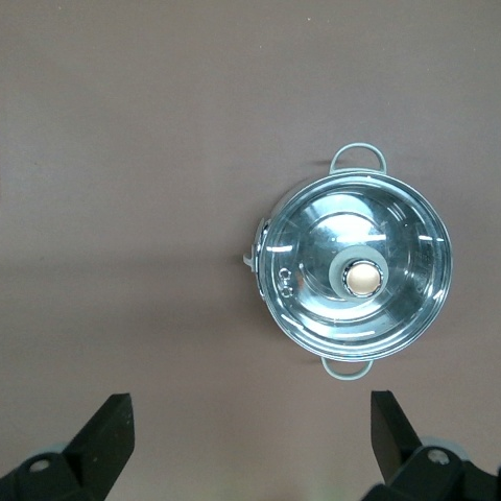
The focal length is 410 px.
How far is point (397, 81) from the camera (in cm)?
60.3
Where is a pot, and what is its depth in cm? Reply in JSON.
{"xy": [350, 260], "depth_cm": 46.6}
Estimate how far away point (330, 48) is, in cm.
59.8
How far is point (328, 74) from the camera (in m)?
0.602
